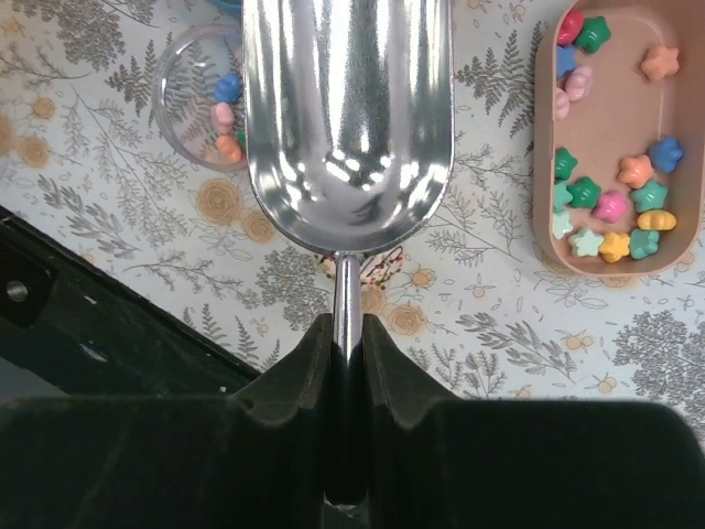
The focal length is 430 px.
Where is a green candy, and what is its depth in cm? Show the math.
Location: (586, 192)
Edge pixels: (584, 176), (584, 207)
Size in the image = 207 - 176 = 31 px
Physical size ≈ 2.3 cm
Depth = focal length * physical size / size in the image = 430 * 2.3 / 31 = 31.9 cm
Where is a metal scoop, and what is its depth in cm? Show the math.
Location: (348, 77)
Edge pixels: (267, 215), (433, 211)
Size in the image = sqrt((433 - 267)^2 + (215 - 211)^2) = 166 px
Physical size ≈ 4.7 cm
Depth = focal length * physical size / size in the image = 430 * 4.7 / 166 = 12.2 cm
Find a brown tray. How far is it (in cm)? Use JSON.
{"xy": [628, 112], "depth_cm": 31.4}
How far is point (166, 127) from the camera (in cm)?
34.7
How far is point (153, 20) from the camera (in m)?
0.35
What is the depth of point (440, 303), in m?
0.36
